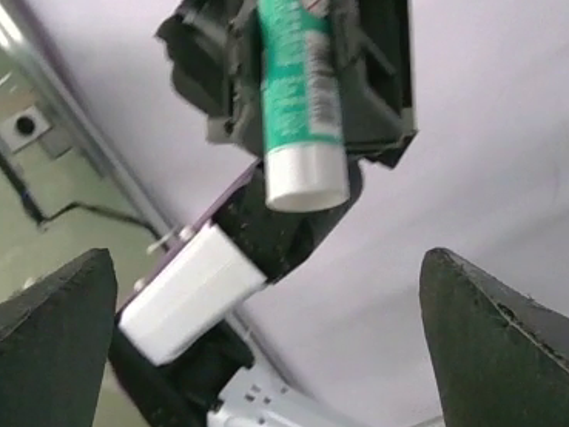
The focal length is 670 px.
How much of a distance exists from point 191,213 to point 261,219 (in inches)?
15.96

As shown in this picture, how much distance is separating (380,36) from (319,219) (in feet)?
0.47

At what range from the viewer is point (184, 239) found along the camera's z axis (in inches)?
17.30

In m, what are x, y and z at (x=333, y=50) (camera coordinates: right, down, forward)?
(0.012, -0.042, 0.169)

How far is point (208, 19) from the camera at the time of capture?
1.088ft

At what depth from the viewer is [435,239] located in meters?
0.73

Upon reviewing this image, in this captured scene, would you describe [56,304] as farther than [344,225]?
No

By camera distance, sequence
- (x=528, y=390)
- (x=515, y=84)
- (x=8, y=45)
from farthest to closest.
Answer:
(x=8, y=45) → (x=515, y=84) → (x=528, y=390)

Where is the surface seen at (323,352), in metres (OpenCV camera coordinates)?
(0.046, 0.169, 0.819)

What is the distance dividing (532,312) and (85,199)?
745 mm

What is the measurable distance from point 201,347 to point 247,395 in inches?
2.12

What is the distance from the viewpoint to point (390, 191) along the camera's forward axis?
0.72m

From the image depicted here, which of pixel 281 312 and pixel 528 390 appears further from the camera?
pixel 281 312

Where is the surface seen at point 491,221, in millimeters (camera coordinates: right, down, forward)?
(218, 8, 708)

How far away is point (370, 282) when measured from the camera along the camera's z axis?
76.8 centimetres

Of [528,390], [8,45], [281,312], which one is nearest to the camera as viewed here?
[528,390]

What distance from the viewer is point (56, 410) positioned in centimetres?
10.9

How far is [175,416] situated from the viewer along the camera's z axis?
524 millimetres

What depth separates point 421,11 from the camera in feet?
2.10

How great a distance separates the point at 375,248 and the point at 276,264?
377mm

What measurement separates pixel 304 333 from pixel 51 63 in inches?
17.00

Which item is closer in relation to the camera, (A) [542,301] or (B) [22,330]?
(B) [22,330]

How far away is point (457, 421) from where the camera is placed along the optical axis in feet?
0.41
